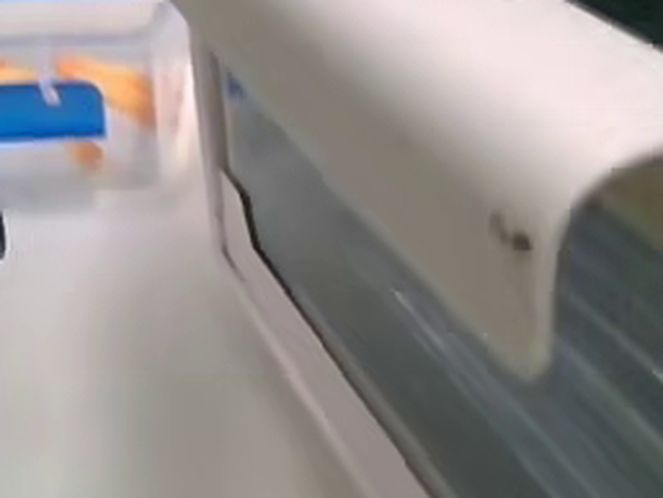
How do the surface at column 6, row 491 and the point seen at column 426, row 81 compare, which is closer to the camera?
The point seen at column 426, row 81.
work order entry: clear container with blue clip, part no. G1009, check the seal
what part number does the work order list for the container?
part no. G1009
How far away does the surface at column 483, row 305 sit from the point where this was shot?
About 9.1 cm.
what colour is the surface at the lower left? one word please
white
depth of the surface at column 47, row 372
About 31.8 cm.
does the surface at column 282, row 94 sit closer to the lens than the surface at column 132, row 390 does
Yes.
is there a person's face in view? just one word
no
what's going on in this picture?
it's a blurry close-up of a curved white piece with a grey, see-through-looking panel beneath it, next to a pale surface with a clear container that has a blue clip and something orange inside.
